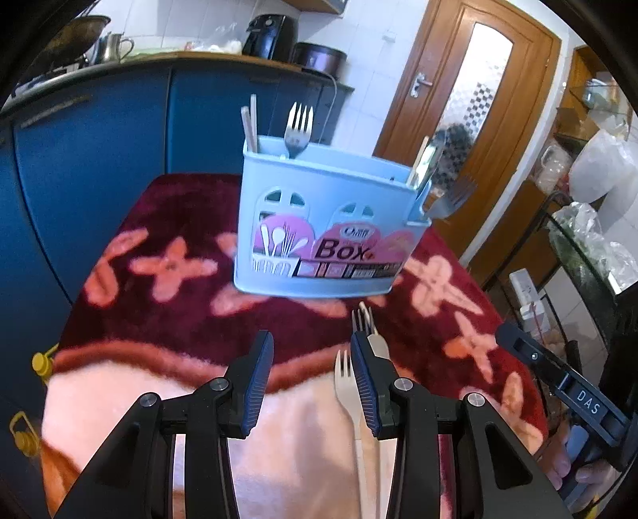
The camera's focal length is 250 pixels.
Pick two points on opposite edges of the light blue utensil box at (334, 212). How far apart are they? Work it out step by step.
Real size ~ 15.4 cm
Edges: (328, 297), (339, 150)
Size in pixels = sqrt((339 - 328)**2 + (297 - 150)**2) = 147 px
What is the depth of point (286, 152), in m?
0.211
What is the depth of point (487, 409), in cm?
5.7
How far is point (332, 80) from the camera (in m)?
0.966
